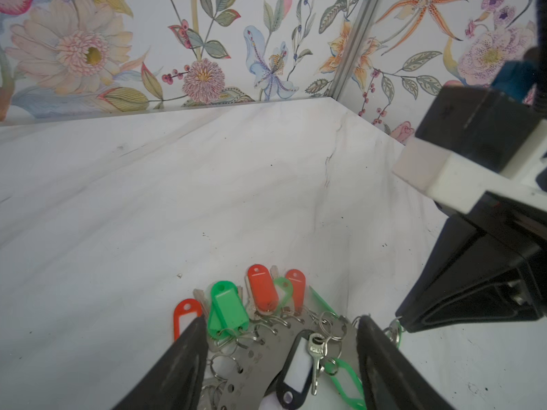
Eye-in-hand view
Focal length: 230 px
[INFO] the black-tagged key at <295, 372> range from camera: 7 in.
[INFO] more remote of the spot at <432, 300> and the spot at <507, 186>: The spot at <432, 300>.
[INFO] the spot at <84, 76> depth (from camera): 14 in.
[INFO] the spot at <250, 56> distance to camera: 19 in.
[INFO] the spot at <193, 165> farther than the spot at <447, 282> by: 8 in.
[INFO] the spot at <444, 267> distance from viewpoint: 6 in.
